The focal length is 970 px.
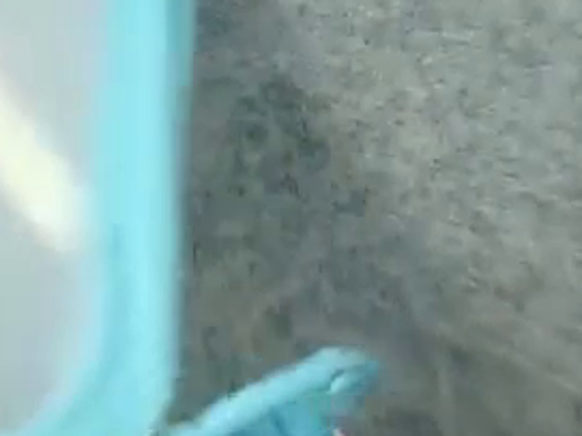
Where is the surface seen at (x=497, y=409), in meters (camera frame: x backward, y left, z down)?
(-0.188, -0.041, 0.038)

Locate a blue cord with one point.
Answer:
(280,415)

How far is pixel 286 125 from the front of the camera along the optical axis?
231mm

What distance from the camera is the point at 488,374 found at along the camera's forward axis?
19.2 cm

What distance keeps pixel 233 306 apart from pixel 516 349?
6.0 cm

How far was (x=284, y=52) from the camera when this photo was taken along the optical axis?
0.24m

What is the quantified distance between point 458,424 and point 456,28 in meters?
0.10

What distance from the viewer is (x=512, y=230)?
0.21 meters

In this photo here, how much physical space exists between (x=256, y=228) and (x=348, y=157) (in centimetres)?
2.8

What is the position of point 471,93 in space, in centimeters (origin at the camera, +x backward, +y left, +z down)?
(-23.2, -4.3, -2.9)

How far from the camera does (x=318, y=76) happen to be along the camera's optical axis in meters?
0.24

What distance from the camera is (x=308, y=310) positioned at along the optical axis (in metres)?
0.20

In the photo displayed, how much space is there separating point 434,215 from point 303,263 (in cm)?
3.1

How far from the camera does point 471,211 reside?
0.701 ft

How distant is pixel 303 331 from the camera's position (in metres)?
0.20
